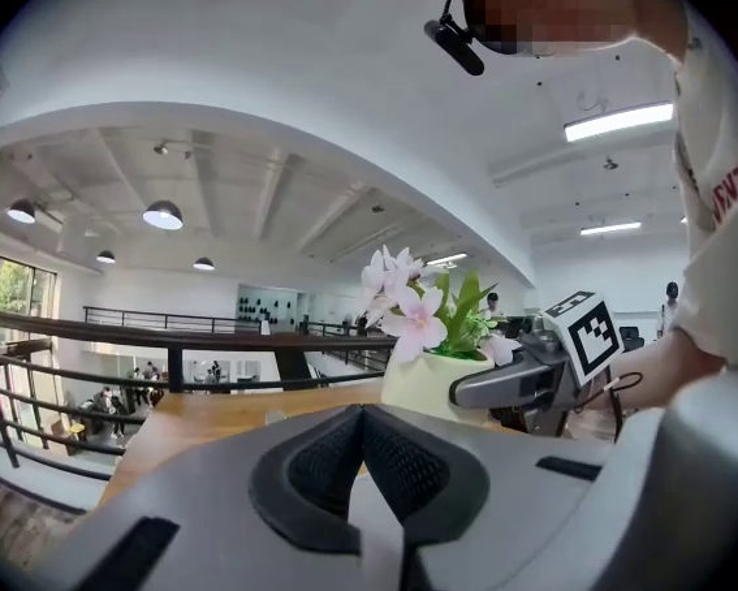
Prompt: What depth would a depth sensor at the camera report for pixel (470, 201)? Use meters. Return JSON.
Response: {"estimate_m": 2.2}

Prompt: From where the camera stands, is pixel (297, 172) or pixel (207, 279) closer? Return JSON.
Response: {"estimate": "pixel (297, 172)"}

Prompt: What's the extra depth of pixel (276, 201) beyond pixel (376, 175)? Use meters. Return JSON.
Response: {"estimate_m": 2.8}

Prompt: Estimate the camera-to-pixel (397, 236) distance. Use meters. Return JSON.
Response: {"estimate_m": 5.3}

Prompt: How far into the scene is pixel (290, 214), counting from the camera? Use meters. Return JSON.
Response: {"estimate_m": 4.8}

